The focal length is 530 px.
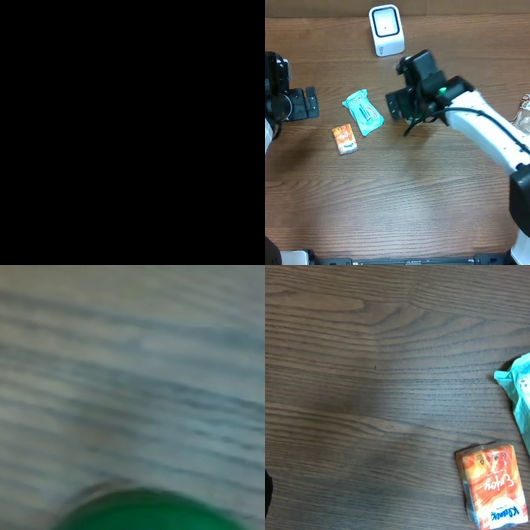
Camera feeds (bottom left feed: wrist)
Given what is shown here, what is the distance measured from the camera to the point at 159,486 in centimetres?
20.2

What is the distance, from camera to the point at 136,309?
211mm

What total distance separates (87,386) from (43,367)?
0.019 metres

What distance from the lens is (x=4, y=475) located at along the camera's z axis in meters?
0.199

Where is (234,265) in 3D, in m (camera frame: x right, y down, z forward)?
(0.037, -0.050, 0.216)

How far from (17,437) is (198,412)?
69 mm

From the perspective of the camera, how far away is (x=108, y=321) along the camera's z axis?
0.210m

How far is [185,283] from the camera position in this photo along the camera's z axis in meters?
0.214

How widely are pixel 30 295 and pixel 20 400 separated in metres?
0.042

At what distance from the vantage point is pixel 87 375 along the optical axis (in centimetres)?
20.6

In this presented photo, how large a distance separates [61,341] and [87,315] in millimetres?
14

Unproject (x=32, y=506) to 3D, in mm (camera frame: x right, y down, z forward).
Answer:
(-39, 42, 198)

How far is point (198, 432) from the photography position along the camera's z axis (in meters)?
0.206

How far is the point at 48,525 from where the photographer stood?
0.649 feet

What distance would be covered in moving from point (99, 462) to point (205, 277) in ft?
0.269

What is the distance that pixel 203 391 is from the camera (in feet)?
0.683

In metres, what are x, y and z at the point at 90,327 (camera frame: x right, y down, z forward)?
(-0.017, -0.027, 0.209)
